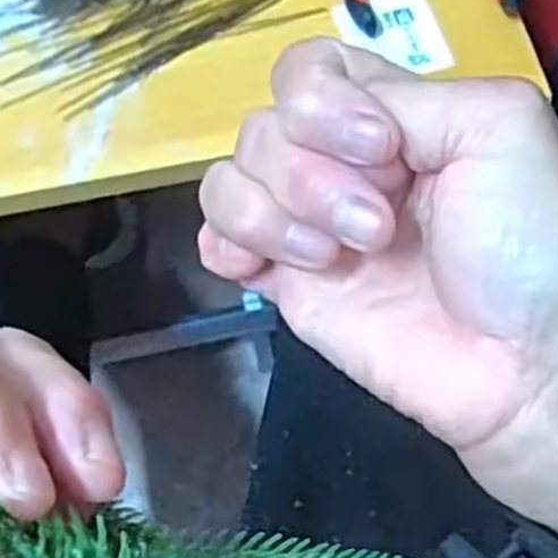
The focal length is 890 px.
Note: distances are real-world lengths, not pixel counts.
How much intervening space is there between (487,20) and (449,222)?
293mm

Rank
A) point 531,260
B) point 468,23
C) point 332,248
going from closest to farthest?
point 531,260 → point 332,248 → point 468,23

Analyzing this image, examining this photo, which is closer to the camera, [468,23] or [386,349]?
[386,349]

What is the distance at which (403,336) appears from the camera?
21.8 centimetres

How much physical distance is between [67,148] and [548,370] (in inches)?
12.39

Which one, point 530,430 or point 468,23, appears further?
point 468,23

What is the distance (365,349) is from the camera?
22.4cm

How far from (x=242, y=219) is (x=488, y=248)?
62 millimetres

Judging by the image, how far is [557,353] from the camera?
0.20m

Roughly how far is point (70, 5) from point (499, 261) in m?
0.37

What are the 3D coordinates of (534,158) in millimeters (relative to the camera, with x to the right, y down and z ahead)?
(56, -27, 192)

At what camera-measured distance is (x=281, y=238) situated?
0.711 ft

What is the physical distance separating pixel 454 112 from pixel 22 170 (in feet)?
0.98

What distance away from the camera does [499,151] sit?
19.3 centimetres

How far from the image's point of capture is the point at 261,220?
0.714 ft

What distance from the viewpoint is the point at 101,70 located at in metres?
0.47

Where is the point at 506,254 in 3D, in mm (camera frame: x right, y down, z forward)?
(50, -5, 193)

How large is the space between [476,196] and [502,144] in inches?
0.50

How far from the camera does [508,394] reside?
20.0 cm

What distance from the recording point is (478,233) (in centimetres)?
19.5

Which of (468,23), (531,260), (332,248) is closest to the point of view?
(531,260)

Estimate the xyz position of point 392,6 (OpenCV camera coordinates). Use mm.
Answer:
(61, -146, 474)

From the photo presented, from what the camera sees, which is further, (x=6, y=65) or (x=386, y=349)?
(x=6, y=65)
